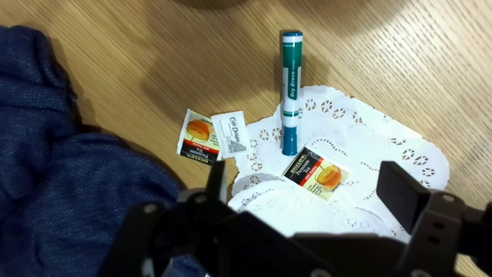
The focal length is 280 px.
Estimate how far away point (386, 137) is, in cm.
30.6
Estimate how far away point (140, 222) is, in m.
0.099
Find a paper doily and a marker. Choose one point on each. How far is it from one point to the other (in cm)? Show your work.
Paper doily: pixel (359, 143), depth ≈ 31.4 cm
Marker: pixel (293, 37), depth ≈ 26.5 cm
Difference across the image ≈ 13.0 cm
Depth difference = 31.4 - 26.5 = 4.9 cm
Distance = √(difference across the image² + depth difference²) = √(13.0² + 4.9²) = 13.9 cm
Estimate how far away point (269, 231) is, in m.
0.089
